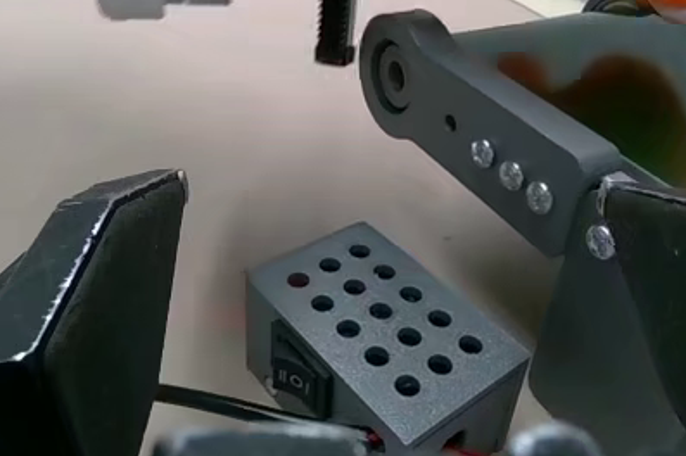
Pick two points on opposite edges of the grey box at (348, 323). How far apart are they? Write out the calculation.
True size ≈ 6.9 cm
Opposite edges: (248, 287), (521, 386)
Size in pixels = √((521 - 248)² + (386 - 287)²) = 290 px
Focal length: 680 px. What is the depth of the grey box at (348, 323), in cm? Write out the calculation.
Depth = focal length × true size / size in pixels = 680 × 6.9 / 290 = 16.2 cm
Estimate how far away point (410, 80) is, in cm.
18.5
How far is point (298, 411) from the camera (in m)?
0.169
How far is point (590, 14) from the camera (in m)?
0.236
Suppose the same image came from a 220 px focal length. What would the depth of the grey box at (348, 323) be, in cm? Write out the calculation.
Depth = focal length × true size / size in pixels = 220 × 6.9 / 290 = 5.2 cm
